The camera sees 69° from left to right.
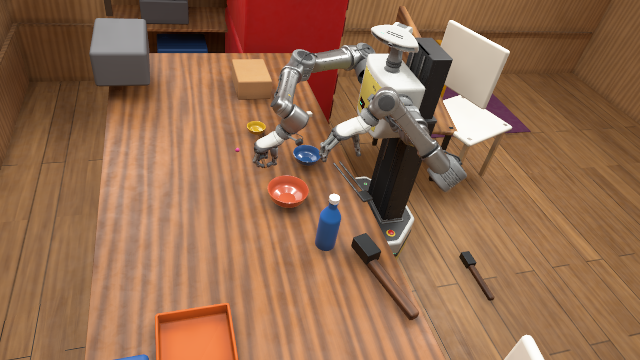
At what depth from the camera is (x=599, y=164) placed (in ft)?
12.053

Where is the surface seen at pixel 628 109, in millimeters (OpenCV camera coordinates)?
(2912, -665, 4375)

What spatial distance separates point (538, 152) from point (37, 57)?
12.641 feet

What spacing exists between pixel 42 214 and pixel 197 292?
1.639m

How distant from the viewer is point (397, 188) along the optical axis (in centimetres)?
232.4

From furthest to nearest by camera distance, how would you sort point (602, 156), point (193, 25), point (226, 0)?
point (602, 156) > point (226, 0) > point (193, 25)

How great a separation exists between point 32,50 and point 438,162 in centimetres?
316.7

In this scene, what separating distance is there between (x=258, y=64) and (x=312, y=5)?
560 millimetres

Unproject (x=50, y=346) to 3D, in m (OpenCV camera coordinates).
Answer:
(-1.160, 0.717, 1.995)

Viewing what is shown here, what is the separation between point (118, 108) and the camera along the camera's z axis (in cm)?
200.6

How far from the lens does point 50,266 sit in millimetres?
2292

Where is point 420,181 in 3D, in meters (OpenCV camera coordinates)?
(0.694, 0.010, 3.200)

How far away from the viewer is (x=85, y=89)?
3478 millimetres

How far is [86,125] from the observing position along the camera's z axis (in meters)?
3.159

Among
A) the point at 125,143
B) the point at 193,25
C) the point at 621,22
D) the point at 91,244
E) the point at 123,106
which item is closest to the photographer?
the point at 125,143

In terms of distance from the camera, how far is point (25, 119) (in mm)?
3117

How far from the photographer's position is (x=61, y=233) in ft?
8.042

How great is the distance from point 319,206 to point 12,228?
5.805ft

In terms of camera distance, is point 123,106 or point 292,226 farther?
point 123,106

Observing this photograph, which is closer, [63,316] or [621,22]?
[63,316]

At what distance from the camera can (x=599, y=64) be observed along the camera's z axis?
15.189 ft

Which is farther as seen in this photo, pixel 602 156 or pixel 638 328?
pixel 602 156

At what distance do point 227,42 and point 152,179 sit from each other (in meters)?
1.802
